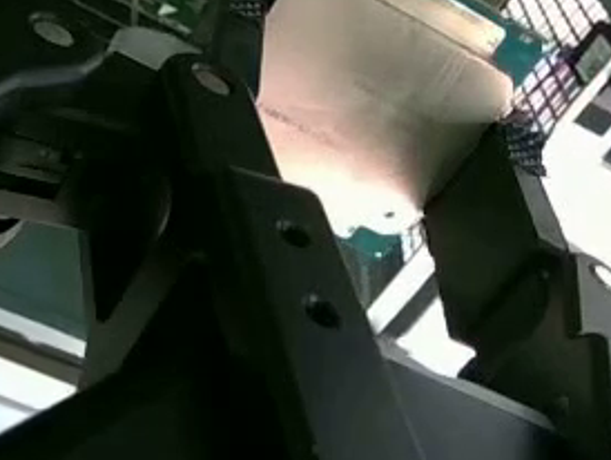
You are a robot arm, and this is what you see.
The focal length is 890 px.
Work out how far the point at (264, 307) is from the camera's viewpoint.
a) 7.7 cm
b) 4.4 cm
a
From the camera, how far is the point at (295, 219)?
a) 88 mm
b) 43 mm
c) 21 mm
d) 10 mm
a
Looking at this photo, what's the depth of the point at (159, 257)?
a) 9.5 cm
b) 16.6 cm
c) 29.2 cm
a
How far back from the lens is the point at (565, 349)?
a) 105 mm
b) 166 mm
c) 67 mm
a
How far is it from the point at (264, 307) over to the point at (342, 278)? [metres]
0.011 m
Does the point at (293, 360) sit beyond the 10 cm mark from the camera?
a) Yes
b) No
b
